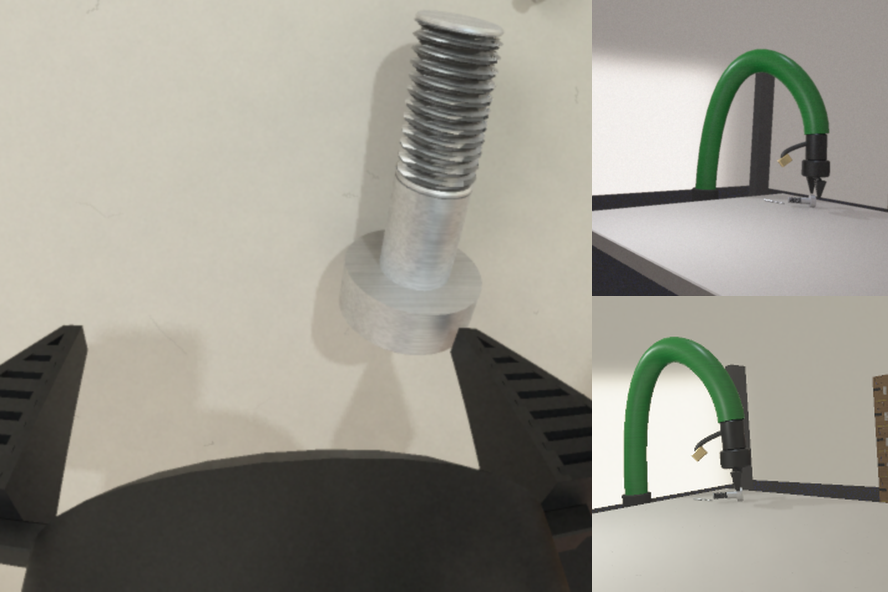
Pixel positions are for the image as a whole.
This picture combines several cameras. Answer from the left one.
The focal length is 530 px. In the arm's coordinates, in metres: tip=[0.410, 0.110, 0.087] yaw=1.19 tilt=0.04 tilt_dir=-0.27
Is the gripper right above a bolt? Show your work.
Bolt: pixel (427, 197)
Where the gripper would land: (266, 244)
Gap right in the picture ≈ 0.034 m
Gap up in the picture ≈ 0.032 m
Picture right, in the arm's axes = (cos(yaw), sin(yaw)) = (cos(1.19), sin(1.19)) = (0.372, 0.928)
Picture up, in the arm's axes = (-sin(yaw), cos(yaw)) = (-0.928, 0.372)
Move = gap right × picture right + gap up × picture up = 0.034 × (0.372, 0.928) + 0.032 × (-0.928, 0.372) = (-0.017, 0.043) m
Target = tip + move = (0.410, 0.110) + (-0.017, 0.043) = (0.393, 0.153) m
Distance to move = √((-0.017)² + 0.043²) = 0.046 m
Lined up (within 0.02 m)? 0.046 ≥ 0.02, so no
